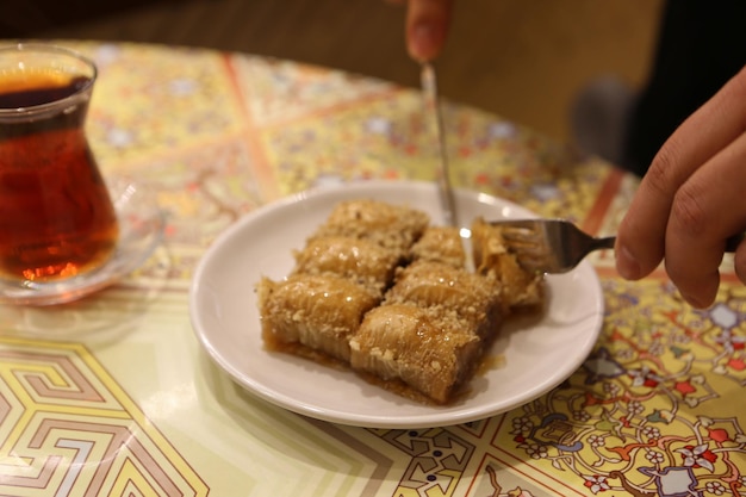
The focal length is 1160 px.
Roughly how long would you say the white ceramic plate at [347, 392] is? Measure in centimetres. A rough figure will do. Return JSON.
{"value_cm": 18}
